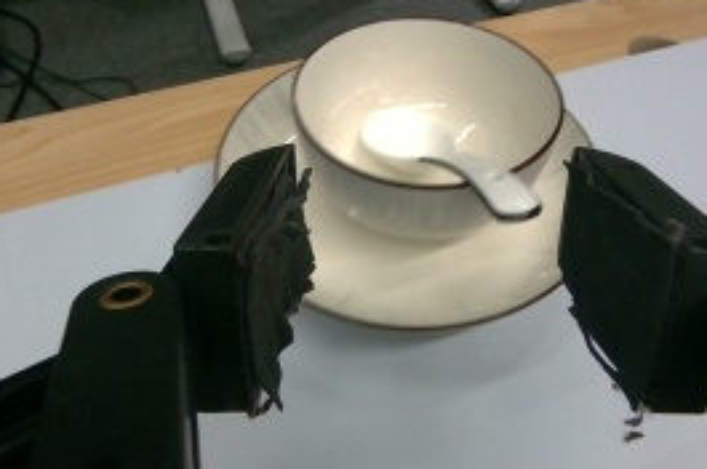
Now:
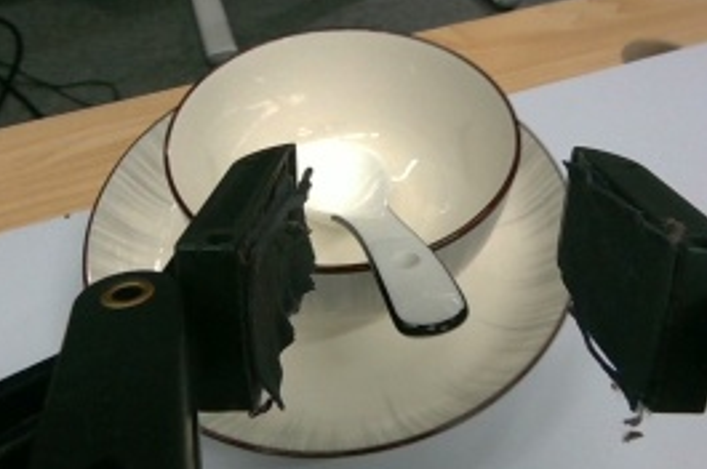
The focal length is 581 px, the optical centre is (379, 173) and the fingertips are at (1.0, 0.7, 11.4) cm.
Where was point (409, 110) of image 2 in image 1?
[467, 84]
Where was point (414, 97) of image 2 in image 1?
[471, 73]
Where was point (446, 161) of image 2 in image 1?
[498, 125]
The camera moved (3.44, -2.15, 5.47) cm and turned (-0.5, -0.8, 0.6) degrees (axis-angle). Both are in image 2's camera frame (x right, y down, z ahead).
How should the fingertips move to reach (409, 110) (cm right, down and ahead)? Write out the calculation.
In image 1: (467, 84)
Lens distortion: small
Corrected for the turn = (467, 84) rotated by (0.5, 0.8, -0.6) degrees = (474, 78)
Shift in x = 474 - 409 = 65 px
Pixels from centre = 474 - 379 = 95 px
Depth = (focal length * move right - pixels from centre * move ahead) / shift = (581 * 3.44 - 95 * 5.47) / 65 = (1998.64 - 519.65) / 65 = 1478.99 / 65 = 22.8 cm
Right of the camera = (x - centre x) * depth / focal length = (409 - 379) * 22.8 / 581 = 1.2 cm
Down from the camera = (y - centre y) * depth / focal length = (110 - 173) * 22.8 / 581 = -2.5 cm
From the fingertips = (right, down, depth) - fingertips = (1.2, -2.5, 22.8) - (1.0, 0.7, 11.4) = (0.2, -3.2, 11.4) cm
Is that point where the fingertips would close? no
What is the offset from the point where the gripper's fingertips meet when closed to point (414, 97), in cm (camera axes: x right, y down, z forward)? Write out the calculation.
In image 1: (471, 73)
Lens distortion: small
Corrected for the turn = (471, 73) rotated by (0.5, 0.8, -0.6) degrees = (478, 67)
Shift in x = 478 - 414 = 64 px
Pixels from centre = 478 - 379 = 99 px
Depth = (focal length * move right - pixels from centre * move ahead) / shift = (581 * 3.44 - 99 * 5.47) / 64 = (1998.64 - 541.53) / 64 = 1457.11 / 64 = 22.8 cm
Right of the camera = (x - centre x) * depth / focal length = (414 - 379) * 22.8 / 581 = 1.4 cm
Down from the camera = (y - centre y) * depth / focal length = (97 - 173) * 22.8 / 581 = -3.0 cm
From the fingertips = (right, down, depth) - fingertips = (1.4, -3.0, 22.8) - (1.0, 0.7, 11.4) = (0.4, -3.7, 11.4) cm
Is that point where the fingertips would close? no
